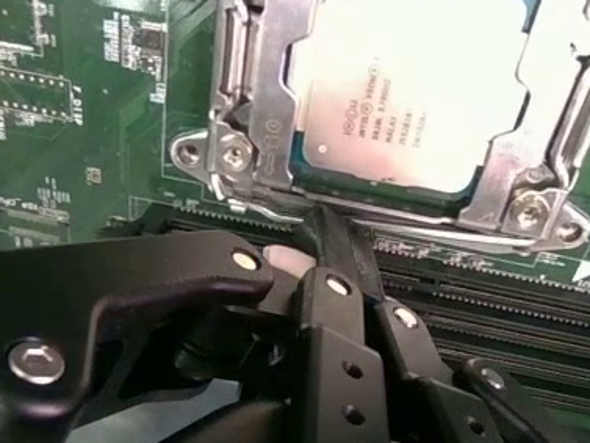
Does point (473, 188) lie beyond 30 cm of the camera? No.
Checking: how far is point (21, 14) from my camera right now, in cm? 14.6
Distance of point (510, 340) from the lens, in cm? 16.6
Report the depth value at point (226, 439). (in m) 0.078
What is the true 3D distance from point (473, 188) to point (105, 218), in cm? 9.7
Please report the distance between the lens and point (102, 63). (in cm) 14.9
